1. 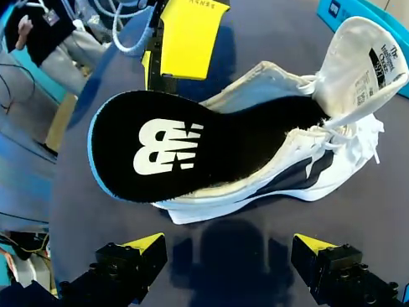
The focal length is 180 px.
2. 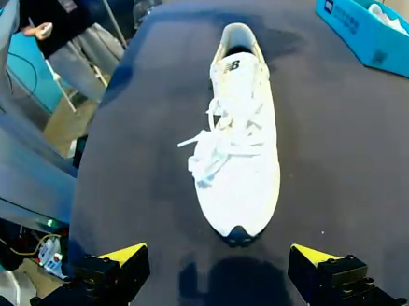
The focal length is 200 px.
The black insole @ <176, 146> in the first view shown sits 4.1in from the camera.
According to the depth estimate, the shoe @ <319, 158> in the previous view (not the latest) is 4.9in from the camera.
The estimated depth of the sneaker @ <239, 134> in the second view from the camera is 7.5in.
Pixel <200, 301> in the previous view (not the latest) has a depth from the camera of 5.8in.
